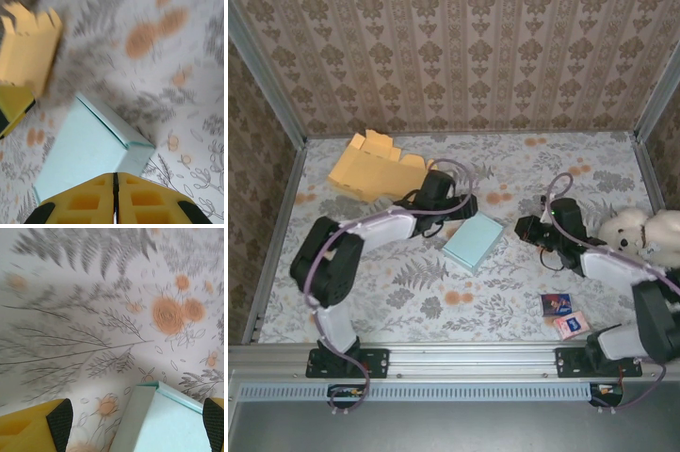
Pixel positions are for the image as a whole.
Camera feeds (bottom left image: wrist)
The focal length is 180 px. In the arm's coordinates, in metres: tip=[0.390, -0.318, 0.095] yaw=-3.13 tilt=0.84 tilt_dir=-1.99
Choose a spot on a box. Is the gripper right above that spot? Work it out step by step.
Box: at (167, 424)
Spot straight below the gripper: (100, 402)
Error right in the picture ~ 0.041 m
Error up in the picture ~ -0.015 m
Picture right, in the arm's axes = (cos(yaw), sin(yaw)) = (cos(-3.13), sin(-3.13)) = (-1.000, -0.012)
Picture up, in the arm's axes = (-sin(yaw), cos(yaw)) = (0.012, -1.000)
Move = error right * picture right + error up * picture up = 0.041 * (-1.000, -0.012) + (-0.015) * (0.012, -1.000) = (-0.041, 0.015) m
Target = tip + move = (0.390, -0.318) + (-0.041, 0.015) = (0.349, -0.303) m
Distance to move = sqrt((-0.041)**2 + 0.015**2) = 0.044 m
Lined up (within 0.02 m)? 0.044 >= 0.02, so no
